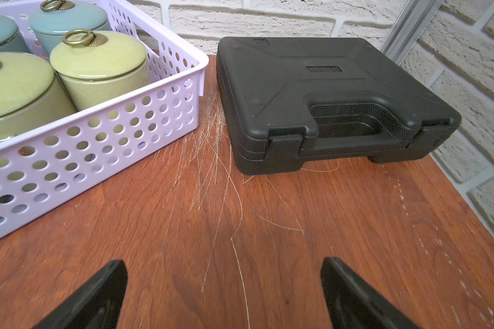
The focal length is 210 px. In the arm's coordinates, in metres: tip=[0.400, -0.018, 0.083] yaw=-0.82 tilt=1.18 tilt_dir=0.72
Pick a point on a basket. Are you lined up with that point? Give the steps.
Basket: at (5, 184)
Going straight down, the gripper lands at: (219, 299)
Error right in the picture ≈ -0.153 m
Error up in the picture ≈ 0.053 m
Picture right, in the arm's axes = (cos(yaw), sin(yaw)) = (cos(-0.82), sin(-0.82)) = (0.682, -0.731)
Picture up, in the arm's axes = (-sin(yaw), cos(yaw)) = (0.731, 0.682)
Move = error right × picture right + error up × picture up = -0.153 × (0.682, -0.731) + 0.053 × (0.731, 0.682) = (-0.066, 0.148) m
Goal = tip + move = (0.400, -0.018) + (-0.066, 0.148) = (0.334, 0.130) m
Distance to move = √((-0.066)² + 0.148²) = 0.162 m
Lined up (within 0.02 m)? 0.162 ≥ 0.02, so no
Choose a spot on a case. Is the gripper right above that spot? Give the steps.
Case: at (317, 99)
Going straight down, the gripper lands at: (219, 299)
Error right in the picture ≈ 0.092 m
Error up in the picture ≈ 0.153 m
Picture right, in the arm's axes = (cos(yaw), sin(yaw)) = (cos(-0.82), sin(-0.82)) = (0.682, -0.731)
Picture up, in the arm's axes = (-sin(yaw), cos(yaw)) = (0.731, 0.682)
Move = error right × picture right + error up × picture up = 0.092 × (0.682, -0.731) + 0.153 × (0.731, 0.682) = (0.175, 0.037) m
Goal = tip + move = (0.400, -0.018) + (0.175, 0.037) = (0.575, 0.019) m
Distance to move = √(0.175² + 0.037²) = 0.179 m
Lined up (within 0.02 m)? 0.179 ≥ 0.02, so no
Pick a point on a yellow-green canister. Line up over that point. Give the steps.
Yellow-green canister: at (98, 60)
Going straight down, the gripper lands at: (219, 299)
Error right in the picture ≈ -0.110 m
Error up in the picture ≈ 0.145 m
Picture right, in the arm's axes = (cos(yaw), sin(yaw)) = (cos(-0.82), sin(-0.82)) = (0.682, -0.731)
Picture up, in the arm's axes = (-sin(yaw), cos(yaw)) = (0.731, 0.682)
Move = error right × picture right + error up × picture up = -0.110 × (0.682, -0.731) + 0.145 × (0.731, 0.682) = (0.031, 0.179) m
Goal = tip + move = (0.400, -0.018) + (0.031, 0.179) = (0.431, 0.161) m
Distance to move = √(0.031² + 0.179²) = 0.182 m
Lined up to begin with (within 0.02 m)? 0.182 ≥ 0.02, so no
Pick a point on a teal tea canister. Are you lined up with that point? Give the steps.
Teal tea canister: at (62, 16)
Going straight down, the gripper lands at: (219, 299)
Error right in the picture ≈ -0.183 m
Error up in the picture ≈ 0.230 m
Picture right, in the arm's axes = (cos(yaw), sin(yaw)) = (cos(-0.82), sin(-0.82)) = (0.682, -0.731)
Picture up, in the arm's axes = (-sin(yaw), cos(yaw)) = (0.731, 0.682)
Move = error right × picture right + error up × picture up = -0.183 × (0.682, -0.731) + 0.230 × (0.731, 0.682) = (0.043, 0.291) m
Goal = tip + move = (0.400, -0.018) + (0.043, 0.291) = (0.443, 0.273) m
Distance to move = √(0.043² + 0.291²) = 0.294 m
Lined up (within 0.02 m)? 0.294 ≥ 0.02, so no
